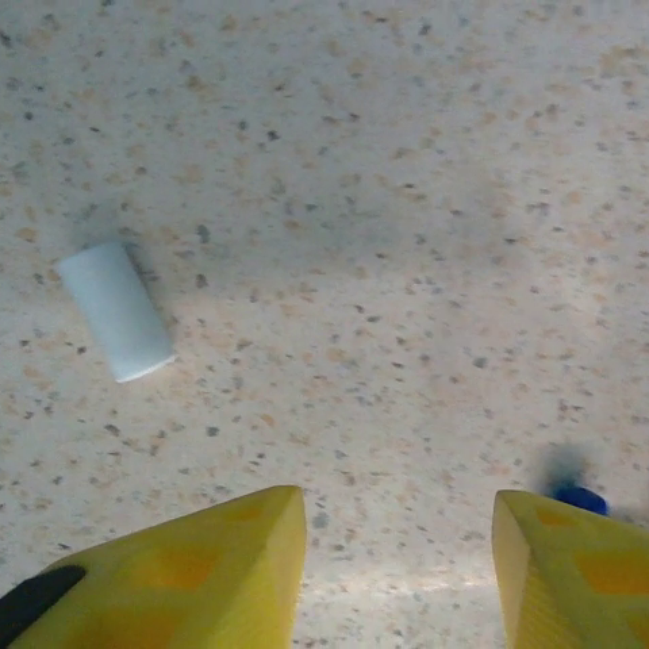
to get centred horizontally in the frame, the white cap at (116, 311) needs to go right.
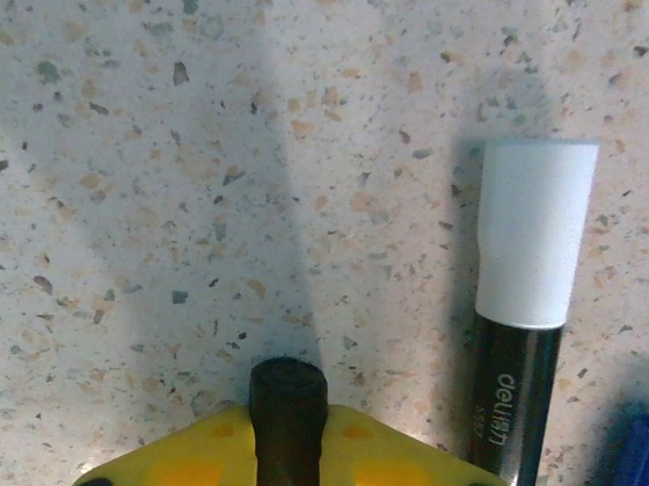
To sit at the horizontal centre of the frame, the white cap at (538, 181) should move left.
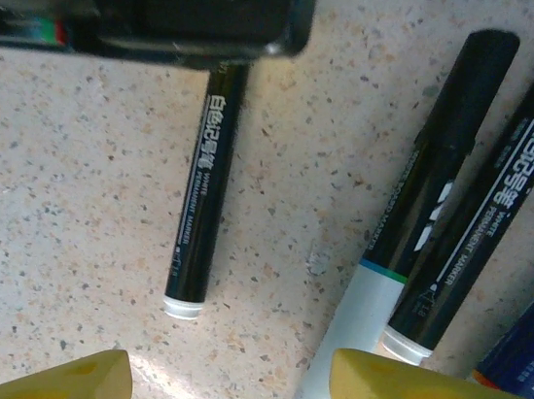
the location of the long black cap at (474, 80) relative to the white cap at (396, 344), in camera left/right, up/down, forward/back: 2 cm right, 8 cm up and 0 cm back
